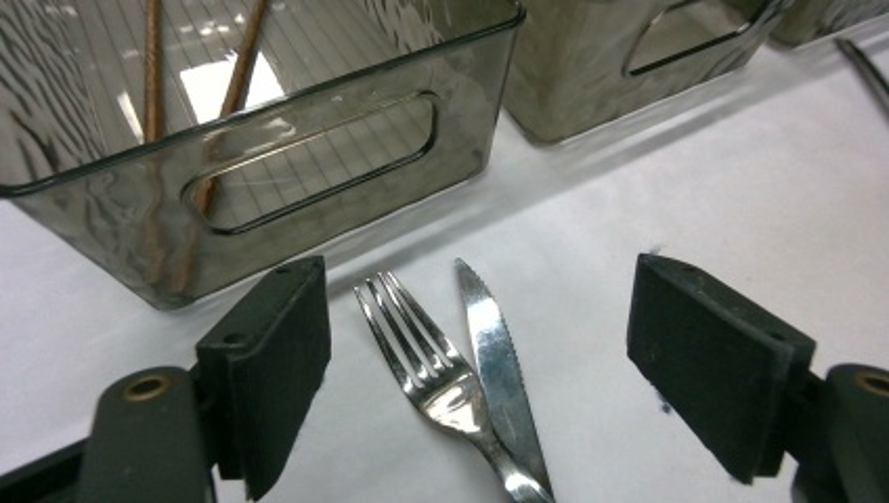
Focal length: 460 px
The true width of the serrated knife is 1.4 centimetres.
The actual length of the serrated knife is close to 7.5 centimetres.
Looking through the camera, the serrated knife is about 16.3 centimetres away.
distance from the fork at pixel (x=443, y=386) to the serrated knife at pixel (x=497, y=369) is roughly 2.0 centimetres
